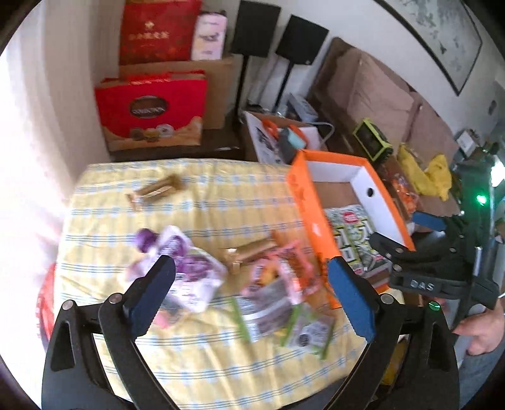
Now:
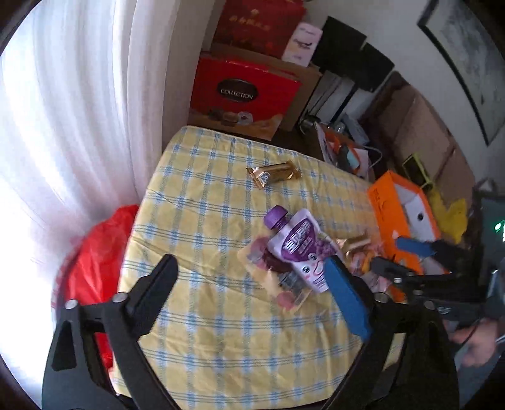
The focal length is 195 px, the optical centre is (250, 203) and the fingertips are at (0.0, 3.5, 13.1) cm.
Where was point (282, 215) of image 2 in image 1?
[148, 237]
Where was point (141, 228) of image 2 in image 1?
[59, 265]
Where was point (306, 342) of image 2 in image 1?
[191, 361]
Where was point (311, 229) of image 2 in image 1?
[180, 246]
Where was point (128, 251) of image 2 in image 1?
[55, 284]
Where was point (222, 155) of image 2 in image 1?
[113, 186]
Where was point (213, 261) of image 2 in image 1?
[102, 287]
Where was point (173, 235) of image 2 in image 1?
[77, 267]
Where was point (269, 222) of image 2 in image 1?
[138, 246]
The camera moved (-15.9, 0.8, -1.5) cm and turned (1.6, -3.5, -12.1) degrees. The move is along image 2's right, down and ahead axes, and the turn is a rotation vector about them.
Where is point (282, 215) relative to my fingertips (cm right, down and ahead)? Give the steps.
In image 1: (148, 237)
Lens distortion: too large to triangulate
Depth: about 22.7 cm
Right of the camera = (x - centre x) * depth / focal length = (282 - 250) * 22.7 / 195 = 3.7 cm
Down from the camera = (y - centre y) * depth / focal length = (215 - 203) * 22.7 / 195 = 1.4 cm
From the fingertips = (right, down, depth) - fingertips = (3.7, 1.4, 22.7) - (0.0, 3.5, 13.1) = (3.7, -2.1, 9.6) cm
Between the fingers? no
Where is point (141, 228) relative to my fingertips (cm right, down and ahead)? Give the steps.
In image 1: (59, 265)
Lens distortion: too large to triangulate
Depth: about 20.1 cm
Right of the camera: about -12.7 cm
Down from the camera: about 2.9 cm
From the fingertips = (right, down, depth) - fingertips = (-12.7, 2.9, 20.1) - (0.0, 3.5, 13.1) = (-12.7, -0.6, 7.0) cm
Between the fingers? no
